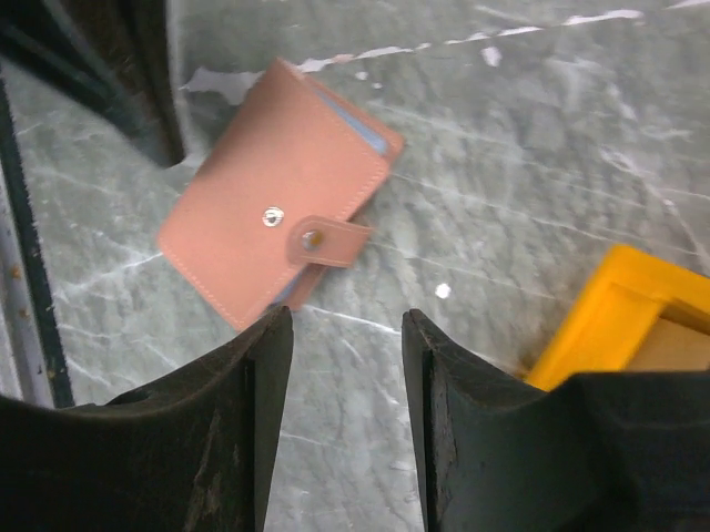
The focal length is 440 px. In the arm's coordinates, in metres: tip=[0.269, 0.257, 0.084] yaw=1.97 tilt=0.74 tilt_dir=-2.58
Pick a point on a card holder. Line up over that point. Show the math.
Card holder: pixel (255, 232)
Going straight down, the gripper lands at: (378, 274)
Offset right in the picture ~ -0.053 m
Offset up in the picture ~ 0.023 m
Picture right, in the arm's axes = (cos(yaw), sin(yaw)) = (cos(1.97), sin(1.97)) = (-0.389, 0.921)
Picture up, in the arm's axes = (-sin(yaw), cos(yaw)) = (-0.921, -0.389)
Move = offset right * picture right + offset up * picture up = -0.053 * (-0.389, 0.921) + 0.023 * (-0.921, -0.389) = (-0.001, -0.058) m
Target = tip + move = (0.269, 0.257) + (-0.001, -0.058) = (0.268, 0.199) m
Length of the move = sqrt((-0.001)**2 + (-0.058)**2) = 0.058 m
Lined up to begin with (within 0.02 m)? 0.058 >= 0.02, so no
